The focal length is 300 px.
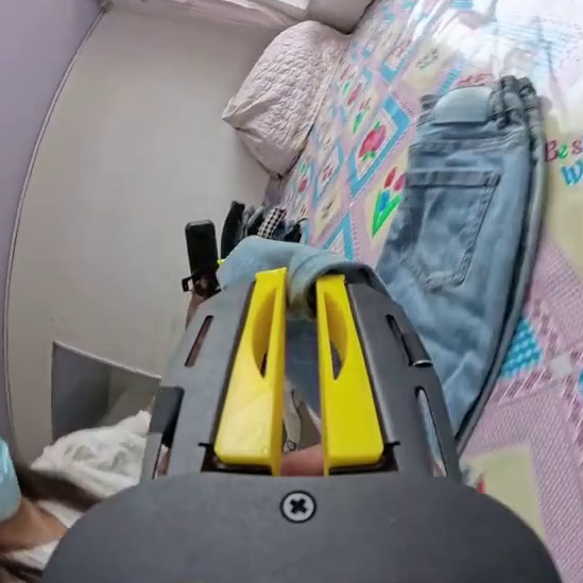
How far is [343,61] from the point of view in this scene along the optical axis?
1370mm

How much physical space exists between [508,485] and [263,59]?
81.14 inches

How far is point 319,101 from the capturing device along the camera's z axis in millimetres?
1541

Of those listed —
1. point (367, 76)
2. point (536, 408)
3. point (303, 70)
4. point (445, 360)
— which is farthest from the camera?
point (303, 70)

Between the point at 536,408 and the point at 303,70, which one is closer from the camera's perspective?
the point at 536,408

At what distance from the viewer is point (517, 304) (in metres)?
0.219

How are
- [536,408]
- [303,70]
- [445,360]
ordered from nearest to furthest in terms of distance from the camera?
[536,408]
[445,360]
[303,70]

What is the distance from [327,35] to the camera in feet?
4.622

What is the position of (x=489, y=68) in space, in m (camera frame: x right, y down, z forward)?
(0.291, -0.333, 0.316)

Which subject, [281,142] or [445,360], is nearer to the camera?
[445,360]

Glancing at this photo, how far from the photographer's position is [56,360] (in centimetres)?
208.8

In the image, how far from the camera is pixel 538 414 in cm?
17.7

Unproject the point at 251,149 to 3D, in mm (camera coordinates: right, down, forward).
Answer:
(-272, -925, 1843)

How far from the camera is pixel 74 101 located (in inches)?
63.83

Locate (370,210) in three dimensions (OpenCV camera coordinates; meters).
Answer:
(0.161, -0.166, 0.595)

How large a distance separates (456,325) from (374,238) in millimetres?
307

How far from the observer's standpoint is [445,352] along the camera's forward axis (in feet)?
0.897

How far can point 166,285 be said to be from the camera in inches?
82.21

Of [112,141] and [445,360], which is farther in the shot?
[112,141]

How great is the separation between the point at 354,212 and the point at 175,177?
165.3cm

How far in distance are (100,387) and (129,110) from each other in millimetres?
2164

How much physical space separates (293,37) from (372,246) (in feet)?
5.481

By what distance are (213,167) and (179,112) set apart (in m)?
0.465
